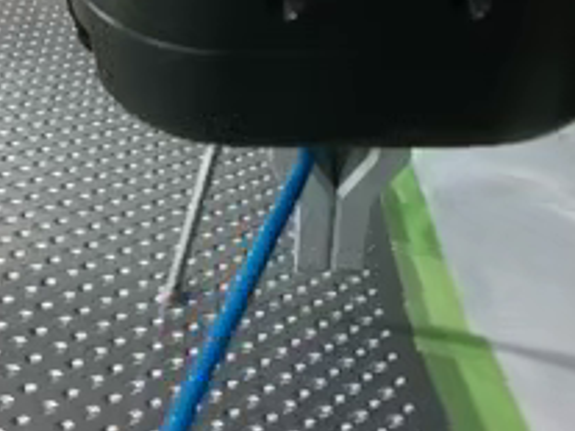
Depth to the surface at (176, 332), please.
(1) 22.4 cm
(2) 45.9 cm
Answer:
2
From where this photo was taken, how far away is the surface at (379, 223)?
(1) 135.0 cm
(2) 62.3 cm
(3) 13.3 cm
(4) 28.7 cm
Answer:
2
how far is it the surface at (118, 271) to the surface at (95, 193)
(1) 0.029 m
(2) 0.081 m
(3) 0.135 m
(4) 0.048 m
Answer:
2
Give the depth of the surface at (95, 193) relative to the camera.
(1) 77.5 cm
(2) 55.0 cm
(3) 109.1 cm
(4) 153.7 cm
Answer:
2
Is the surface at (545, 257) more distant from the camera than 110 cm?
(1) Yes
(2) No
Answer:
2
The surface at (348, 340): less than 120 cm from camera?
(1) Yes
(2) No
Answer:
1
